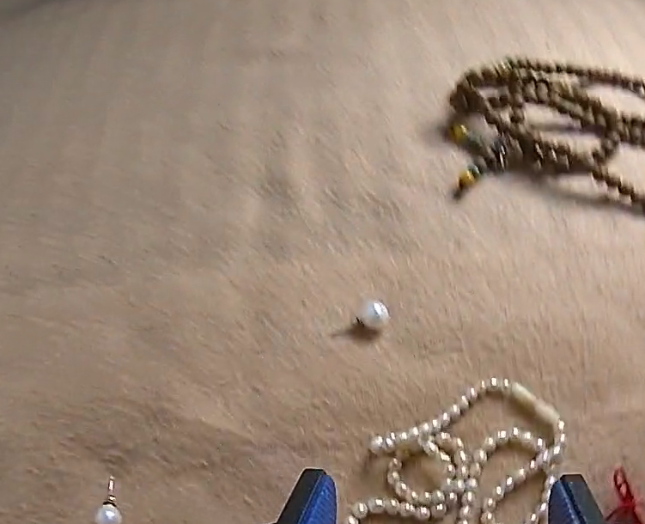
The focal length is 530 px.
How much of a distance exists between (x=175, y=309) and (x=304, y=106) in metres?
0.10

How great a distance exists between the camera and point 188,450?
0.15 metres

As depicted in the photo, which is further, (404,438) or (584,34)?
(584,34)

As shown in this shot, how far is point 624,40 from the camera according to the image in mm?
257

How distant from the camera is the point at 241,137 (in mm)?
217

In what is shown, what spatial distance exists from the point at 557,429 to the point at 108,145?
0.21 meters

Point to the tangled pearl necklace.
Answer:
[457,496]

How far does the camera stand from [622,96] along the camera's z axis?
0.23 meters

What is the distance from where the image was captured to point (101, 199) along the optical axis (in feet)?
0.67

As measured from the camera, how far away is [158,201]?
202 mm

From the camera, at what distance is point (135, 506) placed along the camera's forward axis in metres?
0.14

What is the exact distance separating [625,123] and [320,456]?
199mm

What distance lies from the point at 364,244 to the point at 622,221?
104mm

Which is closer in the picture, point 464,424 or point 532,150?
point 464,424

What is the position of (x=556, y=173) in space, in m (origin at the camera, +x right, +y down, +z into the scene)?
(0.094, -0.039, 0.201)

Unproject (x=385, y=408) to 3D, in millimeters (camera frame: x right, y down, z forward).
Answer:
(19, 44, 156)

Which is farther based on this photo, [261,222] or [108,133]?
[108,133]

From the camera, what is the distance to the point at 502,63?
21.8 cm

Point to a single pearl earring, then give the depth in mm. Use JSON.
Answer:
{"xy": [106, 514], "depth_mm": 141}

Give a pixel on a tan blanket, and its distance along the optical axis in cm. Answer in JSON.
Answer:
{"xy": [50, 195], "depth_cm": 20.9}
